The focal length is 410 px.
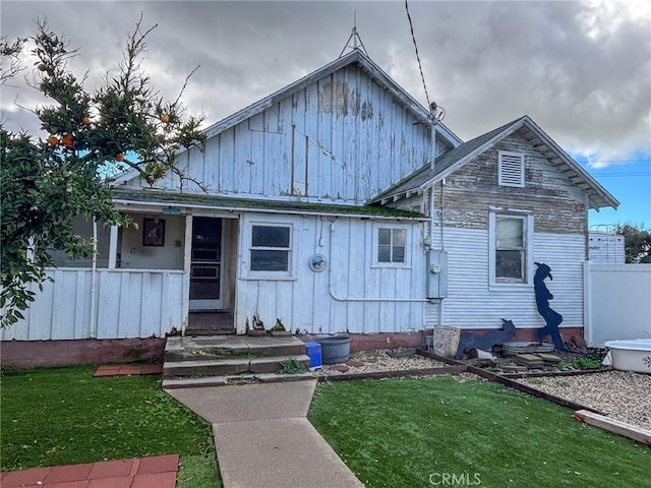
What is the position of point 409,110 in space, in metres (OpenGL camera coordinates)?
(2.27, 3.62, -11.13)

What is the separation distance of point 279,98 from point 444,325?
6.49m

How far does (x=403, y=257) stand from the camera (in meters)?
8.80

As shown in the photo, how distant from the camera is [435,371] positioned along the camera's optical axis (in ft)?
23.4

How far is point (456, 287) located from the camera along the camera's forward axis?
909cm

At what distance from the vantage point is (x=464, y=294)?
9141mm

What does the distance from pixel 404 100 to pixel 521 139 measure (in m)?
3.15

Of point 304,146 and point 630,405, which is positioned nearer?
point 630,405

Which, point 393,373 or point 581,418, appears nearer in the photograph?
point 581,418

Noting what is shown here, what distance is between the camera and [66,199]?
2.71m

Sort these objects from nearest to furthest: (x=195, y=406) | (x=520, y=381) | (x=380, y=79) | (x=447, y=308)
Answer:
(x=195, y=406) < (x=520, y=381) < (x=447, y=308) < (x=380, y=79)

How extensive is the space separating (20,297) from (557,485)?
4278 millimetres

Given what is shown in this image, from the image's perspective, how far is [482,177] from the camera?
369 inches

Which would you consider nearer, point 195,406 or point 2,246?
point 2,246

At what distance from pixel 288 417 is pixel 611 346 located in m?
6.57

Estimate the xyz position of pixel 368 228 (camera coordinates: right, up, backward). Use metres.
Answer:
(0.90, 0.33, -8.57)

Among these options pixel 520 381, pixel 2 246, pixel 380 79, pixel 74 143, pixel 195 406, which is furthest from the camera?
pixel 380 79

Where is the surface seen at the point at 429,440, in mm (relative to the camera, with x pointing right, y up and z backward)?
(1054, -1991, -4156)

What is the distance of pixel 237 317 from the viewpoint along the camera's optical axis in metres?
7.73

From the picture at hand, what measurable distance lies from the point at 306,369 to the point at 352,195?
5230 mm

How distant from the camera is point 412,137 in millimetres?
11195

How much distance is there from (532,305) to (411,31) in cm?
680

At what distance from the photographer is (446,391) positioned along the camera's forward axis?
236 inches
